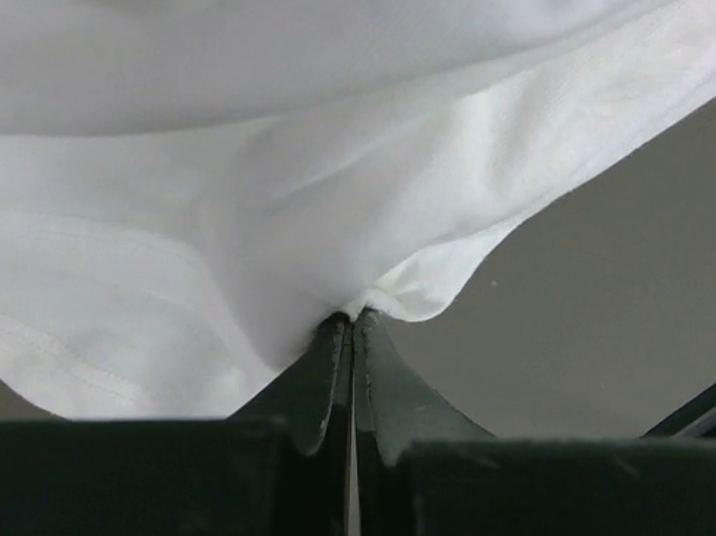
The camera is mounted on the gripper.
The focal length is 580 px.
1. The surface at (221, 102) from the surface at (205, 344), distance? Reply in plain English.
The surface at (221, 102) and the surface at (205, 344) sit about 7.2 cm from each other.
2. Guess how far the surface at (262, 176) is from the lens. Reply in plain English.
Along the camera's viewing axis, the surface at (262, 176) is 12.6 cm out.
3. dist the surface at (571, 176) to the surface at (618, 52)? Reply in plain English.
The segment joining the surface at (571, 176) and the surface at (618, 52) has a length of 2.8 cm.
